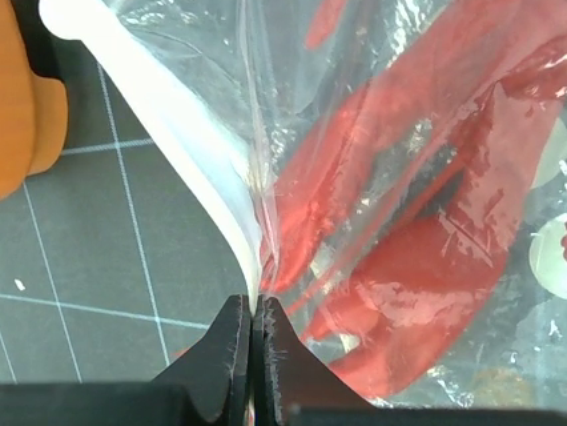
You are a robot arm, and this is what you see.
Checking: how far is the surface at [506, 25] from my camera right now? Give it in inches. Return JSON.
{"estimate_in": 6.8}
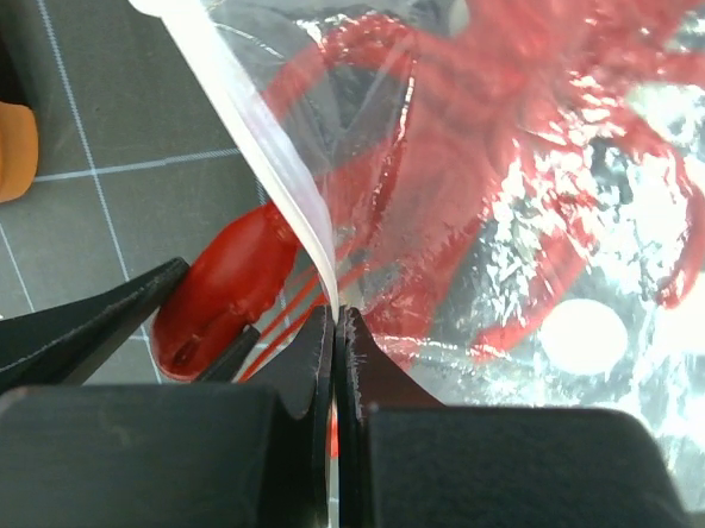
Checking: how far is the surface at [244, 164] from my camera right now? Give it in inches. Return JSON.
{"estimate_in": 8.9}
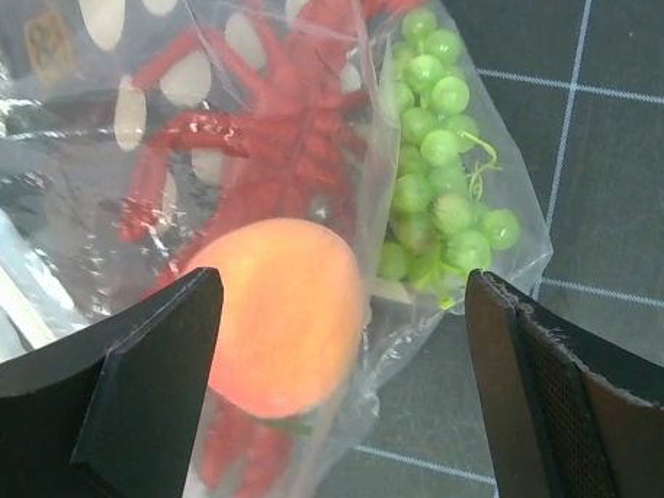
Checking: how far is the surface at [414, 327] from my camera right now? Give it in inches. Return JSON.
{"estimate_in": 11.9}
